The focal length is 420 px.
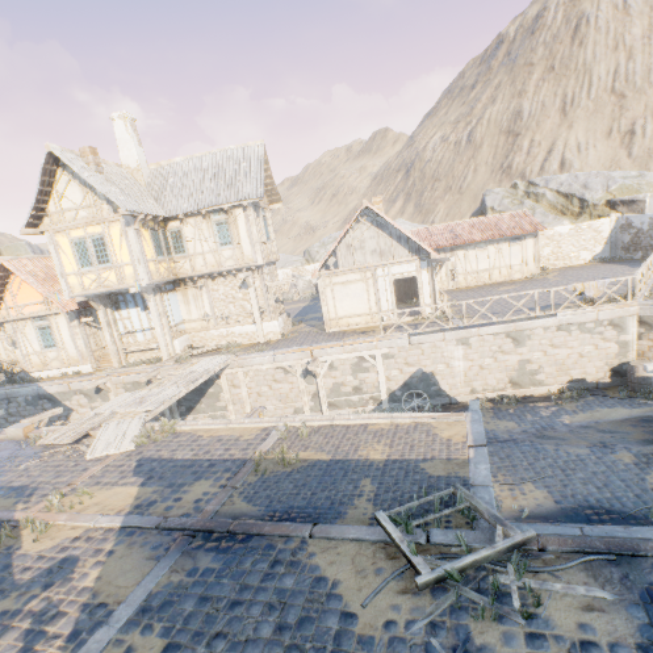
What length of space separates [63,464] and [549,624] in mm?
11160

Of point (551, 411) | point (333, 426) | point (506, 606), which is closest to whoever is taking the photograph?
point (506, 606)

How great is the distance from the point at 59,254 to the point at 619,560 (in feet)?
71.8

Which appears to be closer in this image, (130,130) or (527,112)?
(130,130)

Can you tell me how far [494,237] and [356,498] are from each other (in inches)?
992

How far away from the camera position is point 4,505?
8.95 meters

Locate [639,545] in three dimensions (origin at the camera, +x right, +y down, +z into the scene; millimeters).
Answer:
(3879, 2730, 5042)

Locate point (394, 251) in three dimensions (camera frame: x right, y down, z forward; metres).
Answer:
(3.34, -3.59, 20.87)

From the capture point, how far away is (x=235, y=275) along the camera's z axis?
2207 centimetres

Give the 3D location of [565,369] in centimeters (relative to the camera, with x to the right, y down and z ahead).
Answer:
(1010, 188, 1769)

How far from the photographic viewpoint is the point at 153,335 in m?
21.7

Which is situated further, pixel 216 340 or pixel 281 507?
pixel 216 340

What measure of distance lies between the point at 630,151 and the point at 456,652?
61.6 metres

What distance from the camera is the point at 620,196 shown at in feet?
109

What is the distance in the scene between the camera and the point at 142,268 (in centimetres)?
1887

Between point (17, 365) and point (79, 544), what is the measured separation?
23.3 m

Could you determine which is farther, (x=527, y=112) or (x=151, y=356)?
(x=527, y=112)

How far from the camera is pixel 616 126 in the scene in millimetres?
53933

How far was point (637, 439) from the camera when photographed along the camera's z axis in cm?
1331

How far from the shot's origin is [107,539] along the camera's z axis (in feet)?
23.2

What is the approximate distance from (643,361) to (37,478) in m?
21.0

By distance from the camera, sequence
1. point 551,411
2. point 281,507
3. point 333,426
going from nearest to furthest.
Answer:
point 281,507, point 333,426, point 551,411

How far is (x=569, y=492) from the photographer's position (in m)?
11.3
